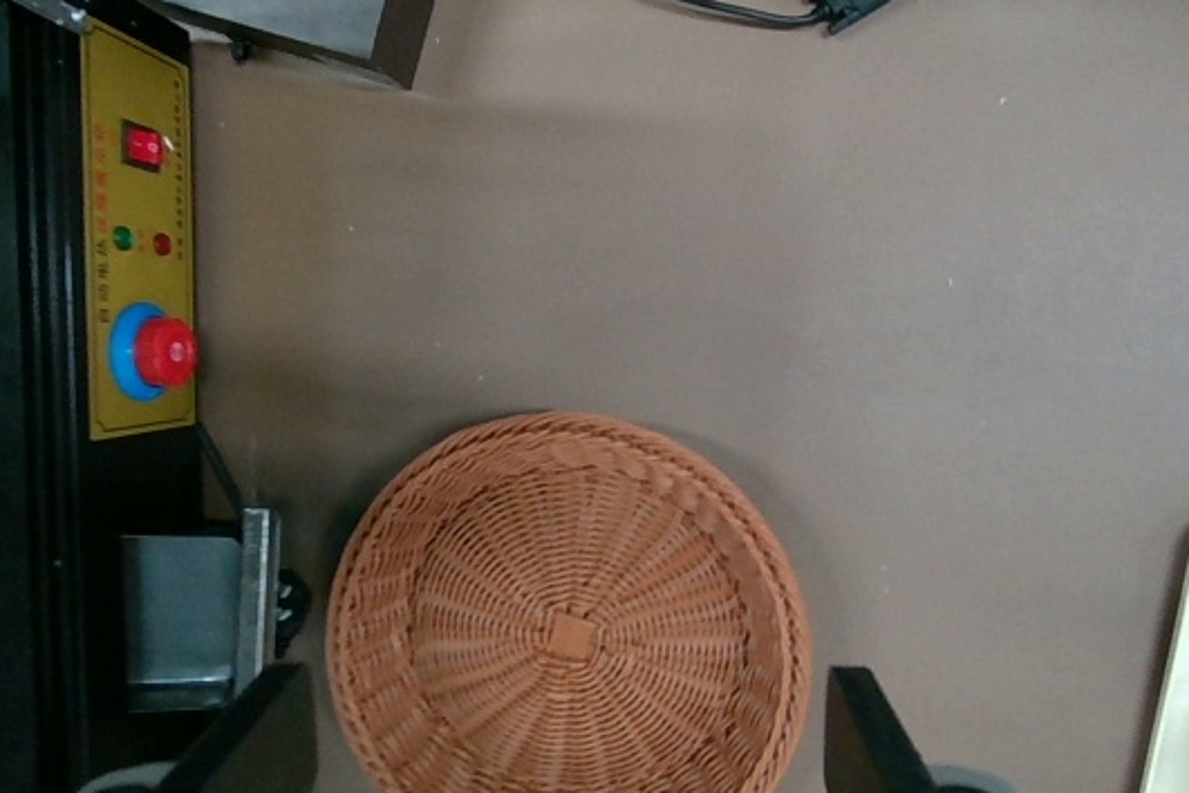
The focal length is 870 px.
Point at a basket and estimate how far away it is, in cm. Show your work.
Pixel: (569, 637)
Edges: (328, 650), (807, 650)
Apparent size = 807 - 328 = 479 px
True size ≈ 28.9 cm
Distance = focal length * true size / apparent size = 870 * 28.9 / 479 = 52.5 cm
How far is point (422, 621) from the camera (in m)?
0.565
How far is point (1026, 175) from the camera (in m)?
0.524
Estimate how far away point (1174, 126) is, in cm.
51.4
